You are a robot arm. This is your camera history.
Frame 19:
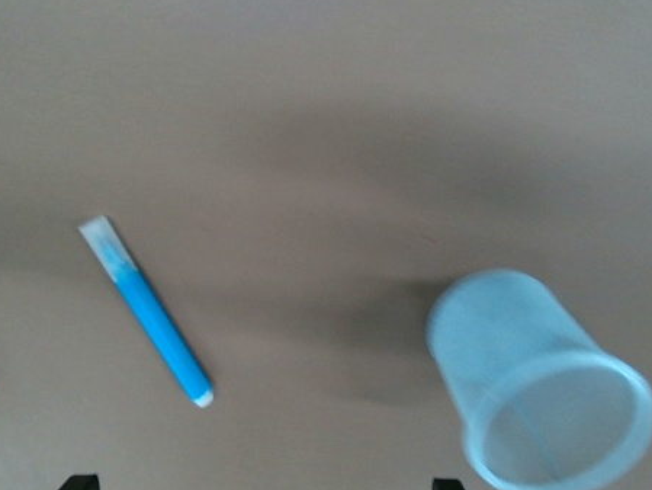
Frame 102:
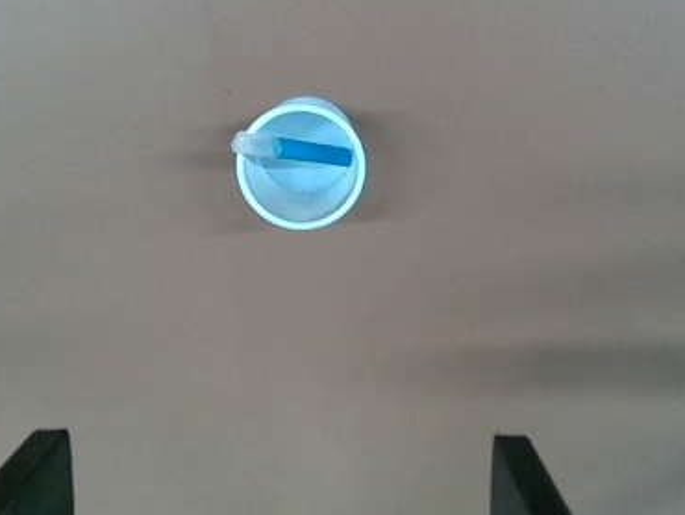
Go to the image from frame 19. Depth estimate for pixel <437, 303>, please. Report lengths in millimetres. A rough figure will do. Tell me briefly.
About 335 mm from the camera.
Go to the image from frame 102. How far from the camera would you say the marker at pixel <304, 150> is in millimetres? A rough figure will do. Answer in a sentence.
Its depth is about 534 mm.
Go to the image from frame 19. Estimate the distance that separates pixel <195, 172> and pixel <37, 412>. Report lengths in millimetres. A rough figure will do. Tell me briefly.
Looks like 191 mm.
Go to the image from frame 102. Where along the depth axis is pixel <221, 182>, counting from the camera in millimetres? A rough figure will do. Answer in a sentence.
It's about 597 mm away.
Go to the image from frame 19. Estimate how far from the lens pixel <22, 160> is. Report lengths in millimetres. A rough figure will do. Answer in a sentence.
The camera is 284 mm from pixel <22, 160>.
